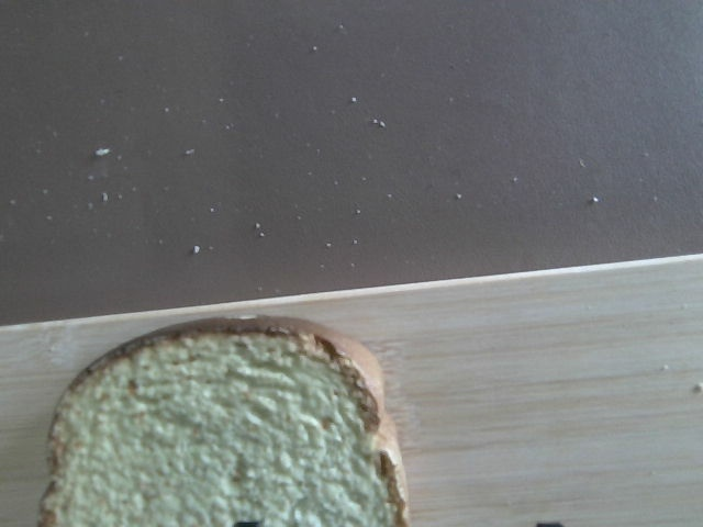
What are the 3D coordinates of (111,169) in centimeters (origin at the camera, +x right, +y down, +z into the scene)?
(-9.1, -3.5, 19.1)

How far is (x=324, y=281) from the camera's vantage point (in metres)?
0.186

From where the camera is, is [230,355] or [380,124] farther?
[380,124]

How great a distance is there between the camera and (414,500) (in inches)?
6.55

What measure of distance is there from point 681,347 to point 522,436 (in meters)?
0.058

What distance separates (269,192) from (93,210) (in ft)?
0.221

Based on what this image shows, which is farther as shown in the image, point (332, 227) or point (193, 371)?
point (332, 227)

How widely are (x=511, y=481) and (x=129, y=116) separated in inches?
7.34

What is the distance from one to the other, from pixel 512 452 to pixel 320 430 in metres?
0.064

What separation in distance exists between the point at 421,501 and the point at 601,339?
0.078 meters

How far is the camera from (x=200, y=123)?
0.189m

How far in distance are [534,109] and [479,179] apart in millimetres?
32

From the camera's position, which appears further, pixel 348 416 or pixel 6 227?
pixel 6 227

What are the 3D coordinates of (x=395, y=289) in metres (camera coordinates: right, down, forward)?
(0.015, 0.009, 0.171)

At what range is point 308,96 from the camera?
187 mm

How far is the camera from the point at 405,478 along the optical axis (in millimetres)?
164

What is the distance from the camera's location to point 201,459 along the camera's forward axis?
0.152 metres

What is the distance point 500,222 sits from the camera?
0.598 ft

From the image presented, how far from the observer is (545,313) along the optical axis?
0.164m

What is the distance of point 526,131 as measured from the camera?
18.2 centimetres

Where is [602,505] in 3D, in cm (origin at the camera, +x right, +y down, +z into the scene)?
(8.0, 7.8, 16.2)
